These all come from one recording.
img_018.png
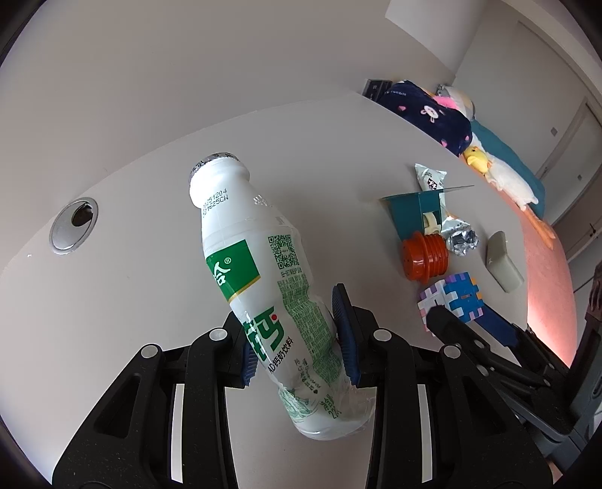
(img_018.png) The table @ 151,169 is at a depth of 7.5 inches.
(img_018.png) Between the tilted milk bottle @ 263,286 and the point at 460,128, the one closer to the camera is the tilted milk bottle @ 263,286.
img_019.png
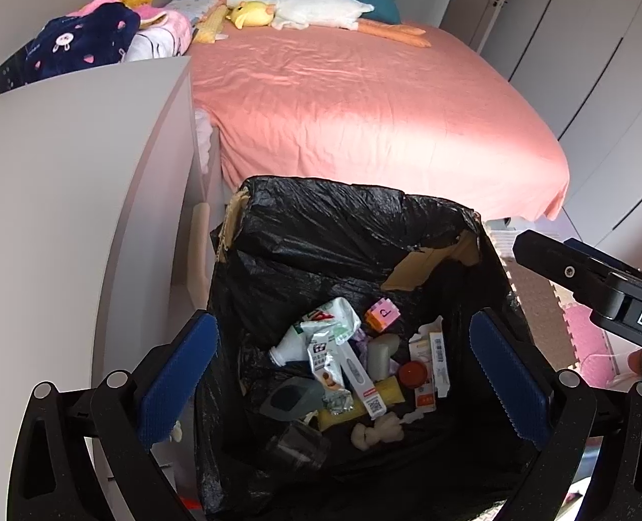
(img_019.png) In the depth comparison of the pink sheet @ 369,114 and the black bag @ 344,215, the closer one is the black bag.
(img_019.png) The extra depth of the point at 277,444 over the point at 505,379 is 9.9 inches.
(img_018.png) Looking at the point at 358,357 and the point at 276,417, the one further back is the point at 276,417.
